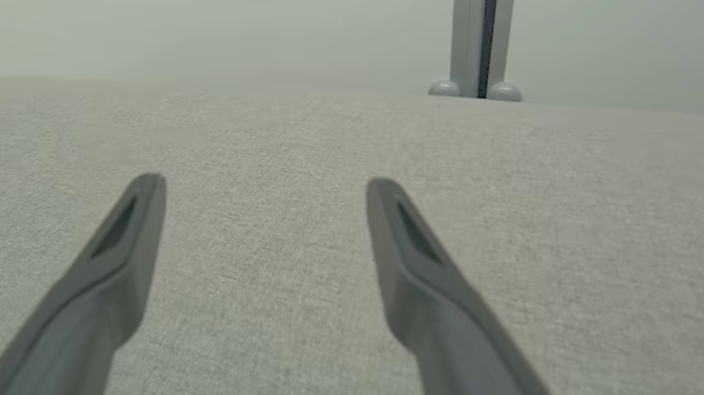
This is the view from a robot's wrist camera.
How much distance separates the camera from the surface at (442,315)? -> 78 mm
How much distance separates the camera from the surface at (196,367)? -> 193 mm
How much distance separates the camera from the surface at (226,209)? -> 269 mm
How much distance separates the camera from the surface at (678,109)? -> 611 mm
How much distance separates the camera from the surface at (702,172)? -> 289 mm
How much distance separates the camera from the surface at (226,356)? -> 197 mm
